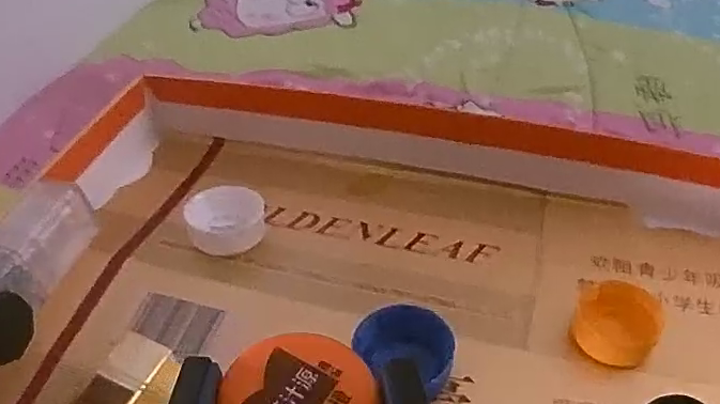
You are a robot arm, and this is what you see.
Question: Left or right: which way does the white cap at (223, 217) travel to reach the small orange cap at (615, 324) in this shot?
(A) left
(B) right
Answer: (B) right

Question: The white cap at (223, 217) is the target. Which way does the blue cap at (404, 339) have to move in the image to reach it, right or left?
(A) right
(B) left
Answer: (B) left

Question: With respect to the picture, does the blue cap at (404, 339) head down or up to reach the white cap at (223, 217)?
(A) down
(B) up
Answer: (B) up

Question: The white cap at (223, 217) wider than 0.06m?
(A) No
(B) Yes
Answer: (A) No

Question: Say whether the white cap at (223, 217) appears up or down from the small orange cap at (615, 324) in the image.
(A) up
(B) down
Answer: (A) up

